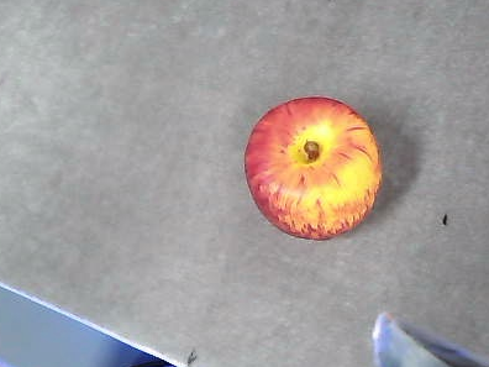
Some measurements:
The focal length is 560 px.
I need the width of the apple at 311,152. Answer in inches. Just the number.
2.6
what depth is the apple at 311,152 at
Answer in inches. Just the number.
11.0
